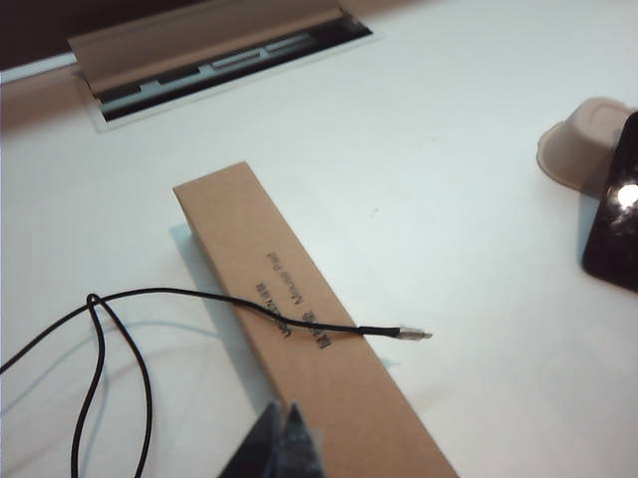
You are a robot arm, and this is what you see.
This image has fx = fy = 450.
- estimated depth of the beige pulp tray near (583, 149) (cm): 45.5
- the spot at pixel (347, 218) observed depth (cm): 44.7
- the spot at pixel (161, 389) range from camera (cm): 34.7
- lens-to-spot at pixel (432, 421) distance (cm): 33.3
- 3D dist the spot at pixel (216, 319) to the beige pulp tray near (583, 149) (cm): 39.0
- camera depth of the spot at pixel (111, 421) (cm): 33.3
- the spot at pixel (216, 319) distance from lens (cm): 38.2
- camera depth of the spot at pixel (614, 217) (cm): 41.0
